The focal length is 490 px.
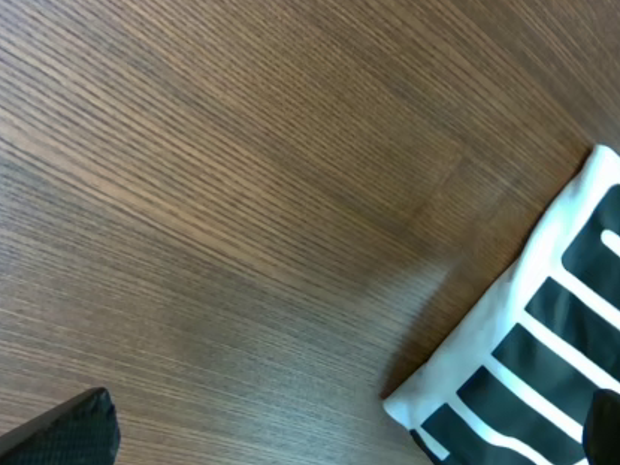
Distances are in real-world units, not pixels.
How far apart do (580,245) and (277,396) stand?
16.9 cm

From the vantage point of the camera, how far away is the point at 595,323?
0.228 meters

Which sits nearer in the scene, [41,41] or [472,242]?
[41,41]

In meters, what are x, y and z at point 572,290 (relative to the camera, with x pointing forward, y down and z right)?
(0.227, 0.029, 0.130)

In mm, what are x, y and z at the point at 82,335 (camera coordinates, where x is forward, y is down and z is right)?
(207, 43, -93)

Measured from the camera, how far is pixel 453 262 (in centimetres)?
24.4

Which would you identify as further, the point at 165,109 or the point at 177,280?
the point at 177,280

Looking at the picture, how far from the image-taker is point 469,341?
0.245 m

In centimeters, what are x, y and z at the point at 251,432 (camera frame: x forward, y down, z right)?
(25.1, 10.3, -3.0)

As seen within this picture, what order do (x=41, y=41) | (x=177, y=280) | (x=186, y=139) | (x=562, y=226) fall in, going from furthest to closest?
1. (x=562, y=226)
2. (x=177, y=280)
3. (x=186, y=139)
4. (x=41, y=41)

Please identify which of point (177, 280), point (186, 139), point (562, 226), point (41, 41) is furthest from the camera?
point (562, 226)

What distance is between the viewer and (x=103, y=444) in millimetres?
95

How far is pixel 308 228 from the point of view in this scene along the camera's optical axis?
215mm

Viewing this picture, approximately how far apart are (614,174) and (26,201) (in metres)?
0.255

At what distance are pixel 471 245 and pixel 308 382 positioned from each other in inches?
4.28

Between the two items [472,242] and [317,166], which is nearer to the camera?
[317,166]

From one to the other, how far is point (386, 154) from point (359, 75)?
3.6 centimetres

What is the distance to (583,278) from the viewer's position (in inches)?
8.93

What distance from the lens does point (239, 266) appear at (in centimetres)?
21.4

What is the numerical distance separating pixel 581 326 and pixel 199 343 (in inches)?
7.27

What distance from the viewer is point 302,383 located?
24.8cm

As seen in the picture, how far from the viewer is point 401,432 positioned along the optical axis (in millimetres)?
283

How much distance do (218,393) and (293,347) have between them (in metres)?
0.042
